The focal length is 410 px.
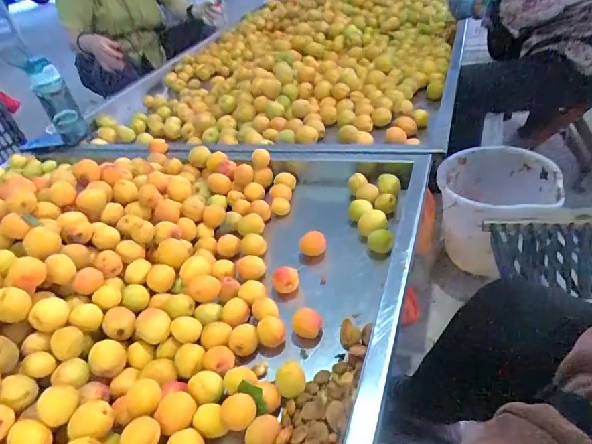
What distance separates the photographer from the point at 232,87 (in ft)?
3.838

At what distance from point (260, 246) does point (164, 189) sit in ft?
0.665

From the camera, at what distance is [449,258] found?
42.51 inches

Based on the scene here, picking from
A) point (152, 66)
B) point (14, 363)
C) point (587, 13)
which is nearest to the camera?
point (14, 363)

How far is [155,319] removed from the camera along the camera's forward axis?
536mm

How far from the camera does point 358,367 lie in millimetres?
457

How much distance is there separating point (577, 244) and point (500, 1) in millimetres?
655

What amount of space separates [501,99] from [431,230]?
0.431 meters

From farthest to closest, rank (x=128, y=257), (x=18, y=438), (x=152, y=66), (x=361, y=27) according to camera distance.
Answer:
(x=152, y=66) → (x=361, y=27) → (x=128, y=257) → (x=18, y=438)

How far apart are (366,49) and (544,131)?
59.4 cm

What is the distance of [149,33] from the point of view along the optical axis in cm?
176.2

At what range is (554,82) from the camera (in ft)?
3.517

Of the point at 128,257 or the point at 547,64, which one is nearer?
the point at 128,257

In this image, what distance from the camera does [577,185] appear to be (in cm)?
121.0

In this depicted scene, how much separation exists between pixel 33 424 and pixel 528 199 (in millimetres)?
1006

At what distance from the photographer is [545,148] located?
4.204 ft

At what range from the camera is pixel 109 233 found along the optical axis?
2.001 ft

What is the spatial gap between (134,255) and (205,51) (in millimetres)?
1122

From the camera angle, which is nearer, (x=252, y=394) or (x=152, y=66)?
(x=252, y=394)

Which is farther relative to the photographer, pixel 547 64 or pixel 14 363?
pixel 547 64

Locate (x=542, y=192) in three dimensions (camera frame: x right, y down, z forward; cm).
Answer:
(57.9, -6.9, 93.8)

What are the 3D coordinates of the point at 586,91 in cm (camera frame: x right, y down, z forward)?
(77.7, -34.8, 106.9)

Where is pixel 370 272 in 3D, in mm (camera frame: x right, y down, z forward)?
(110, 74, 591)
